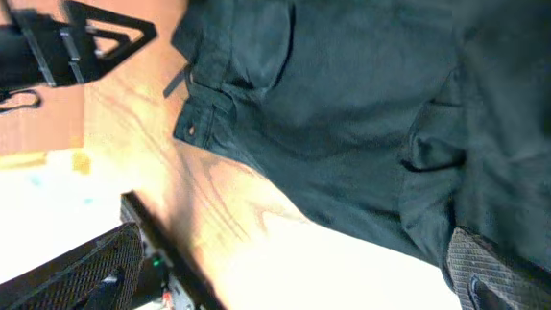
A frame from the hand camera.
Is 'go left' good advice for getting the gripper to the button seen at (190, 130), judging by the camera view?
yes
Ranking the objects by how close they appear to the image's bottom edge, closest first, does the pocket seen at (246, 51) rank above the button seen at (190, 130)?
no
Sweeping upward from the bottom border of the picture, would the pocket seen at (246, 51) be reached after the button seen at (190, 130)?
yes
